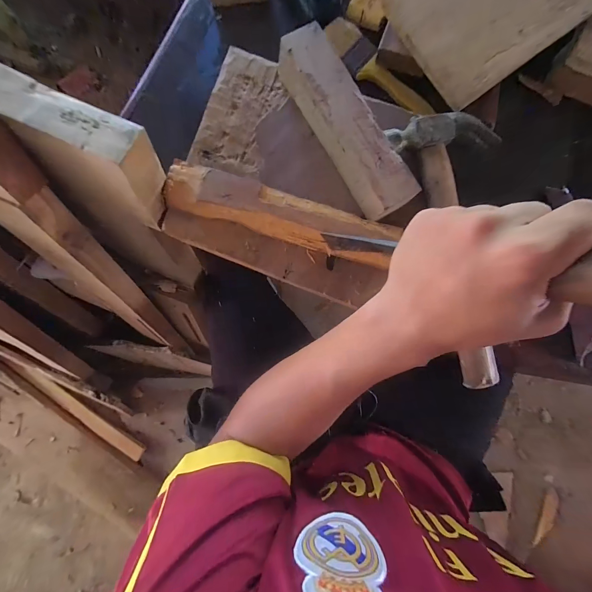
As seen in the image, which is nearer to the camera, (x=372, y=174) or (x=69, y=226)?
(x=372, y=174)

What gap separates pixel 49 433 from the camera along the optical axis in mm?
885

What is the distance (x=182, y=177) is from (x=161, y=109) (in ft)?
0.470

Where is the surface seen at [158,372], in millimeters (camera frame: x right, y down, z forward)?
(-422, 233, 911)

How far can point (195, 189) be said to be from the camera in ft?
0.924

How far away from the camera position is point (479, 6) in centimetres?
31.5

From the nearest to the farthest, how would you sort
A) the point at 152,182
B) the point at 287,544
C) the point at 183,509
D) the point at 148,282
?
the point at 287,544 → the point at 183,509 → the point at 152,182 → the point at 148,282

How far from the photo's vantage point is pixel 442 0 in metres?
0.312

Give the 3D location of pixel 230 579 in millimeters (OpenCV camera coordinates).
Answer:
(-37, 160, 168)

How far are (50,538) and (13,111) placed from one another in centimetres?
121.8

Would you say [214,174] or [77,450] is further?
[77,450]

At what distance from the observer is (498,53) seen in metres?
0.314

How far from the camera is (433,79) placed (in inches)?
12.25

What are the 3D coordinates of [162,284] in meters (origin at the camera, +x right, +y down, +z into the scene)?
(-0.239, -0.020, 0.534)

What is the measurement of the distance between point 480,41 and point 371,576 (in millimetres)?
474

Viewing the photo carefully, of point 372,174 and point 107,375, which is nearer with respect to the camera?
point 372,174

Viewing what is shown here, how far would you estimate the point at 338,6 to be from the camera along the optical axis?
34.7 cm

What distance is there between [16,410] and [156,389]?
39.7 cm

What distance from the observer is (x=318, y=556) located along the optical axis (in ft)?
0.585

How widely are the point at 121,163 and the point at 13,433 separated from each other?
1.078m

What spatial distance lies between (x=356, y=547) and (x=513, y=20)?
505 millimetres

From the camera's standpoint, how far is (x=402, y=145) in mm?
300

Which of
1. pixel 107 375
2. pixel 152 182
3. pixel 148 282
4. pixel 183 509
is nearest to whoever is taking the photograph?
pixel 183 509
